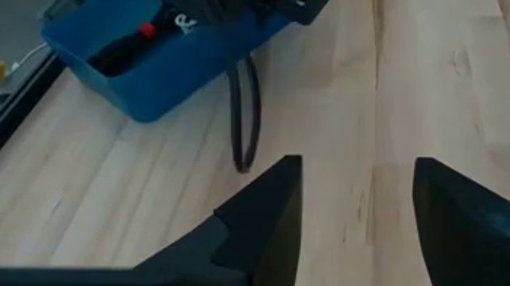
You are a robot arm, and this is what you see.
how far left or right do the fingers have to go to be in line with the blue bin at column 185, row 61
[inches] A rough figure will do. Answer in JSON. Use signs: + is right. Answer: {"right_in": -6}
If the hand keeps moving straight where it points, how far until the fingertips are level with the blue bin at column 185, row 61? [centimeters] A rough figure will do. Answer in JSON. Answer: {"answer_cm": 37}
